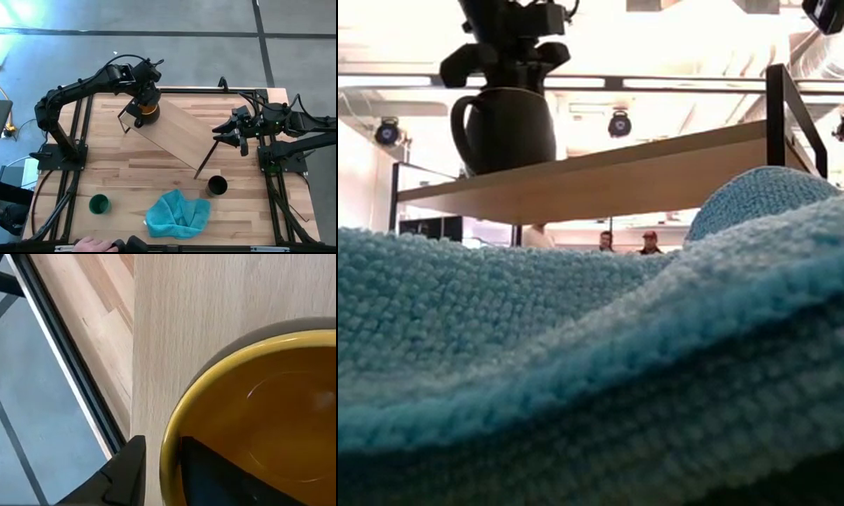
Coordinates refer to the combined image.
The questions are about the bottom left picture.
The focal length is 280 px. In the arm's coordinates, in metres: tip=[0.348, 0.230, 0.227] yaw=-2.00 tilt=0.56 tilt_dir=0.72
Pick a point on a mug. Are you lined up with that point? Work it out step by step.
Mug: pixel (297, 433)
Going straight down, the gripper lands at: (168, 449)
Error right in the picture ≈ 0.043 m
Error up in the picture ≈ -0.003 m
Picture right, in the arm's axes = (cos(yaw), sin(yaw)) = (cos(-2.00), sin(-2.00)) = (-0.416, -0.909)
Picture up, in the arm's axes = (-sin(yaw), cos(yaw)) = (0.909, -0.416)
Move = error right × picture right + error up × picture up = 0.043 × (-0.416, -0.909) + (-0.003) × (0.909, -0.416) = (-0.021, -0.038) m
Goal = tip + move = (0.348, 0.230) + (-0.021, -0.038) = (0.327, 0.192) m
Length of the move = √((-0.021)² + (-0.038)²) = 0.043 m
Lined up (within 0.02 m)? 0.043 ≥ 0.02, so no
